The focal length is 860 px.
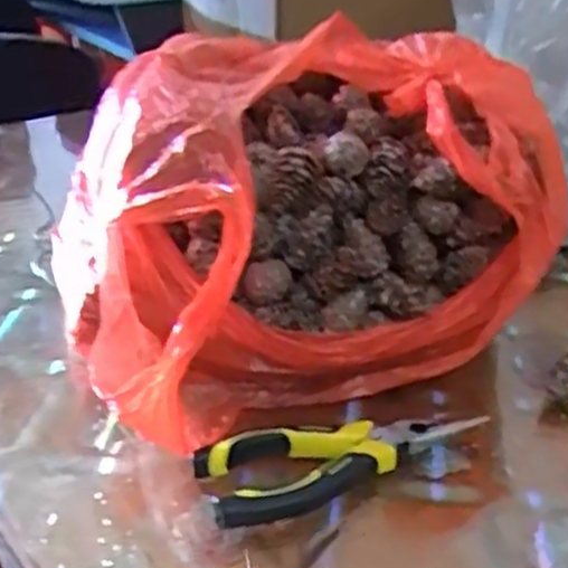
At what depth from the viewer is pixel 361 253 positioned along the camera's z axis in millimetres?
466

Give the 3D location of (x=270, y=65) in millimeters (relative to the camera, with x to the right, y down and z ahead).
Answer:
(-8, -135, 548)

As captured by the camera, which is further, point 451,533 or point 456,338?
point 456,338

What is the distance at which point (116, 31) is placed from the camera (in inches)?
51.43

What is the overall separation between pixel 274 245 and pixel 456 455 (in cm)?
14.9

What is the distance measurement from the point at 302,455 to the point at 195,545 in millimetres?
77

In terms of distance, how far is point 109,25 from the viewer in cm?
127.5

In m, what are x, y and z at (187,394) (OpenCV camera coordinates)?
(-0.052, 0.059, 0.462)

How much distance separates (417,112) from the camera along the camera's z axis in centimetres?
50.6

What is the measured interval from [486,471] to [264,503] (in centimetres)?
12.5

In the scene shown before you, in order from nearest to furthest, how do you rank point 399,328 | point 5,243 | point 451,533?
point 451,533
point 399,328
point 5,243

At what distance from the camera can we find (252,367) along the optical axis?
0.485 meters

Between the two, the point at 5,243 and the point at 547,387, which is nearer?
the point at 547,387

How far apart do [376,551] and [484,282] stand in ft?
0.542

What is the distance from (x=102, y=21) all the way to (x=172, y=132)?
0.864 m

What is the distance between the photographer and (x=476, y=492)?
0.428 meters

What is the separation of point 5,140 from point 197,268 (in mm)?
518

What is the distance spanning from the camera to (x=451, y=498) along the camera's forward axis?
1.391 ft

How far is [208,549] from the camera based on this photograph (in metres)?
0.389

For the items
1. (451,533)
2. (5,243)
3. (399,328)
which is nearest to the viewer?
(451,533)

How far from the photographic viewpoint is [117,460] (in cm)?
44.4

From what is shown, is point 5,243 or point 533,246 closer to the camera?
point 533,246

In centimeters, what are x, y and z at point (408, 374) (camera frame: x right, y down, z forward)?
(6.8, 4.9, 47.0)
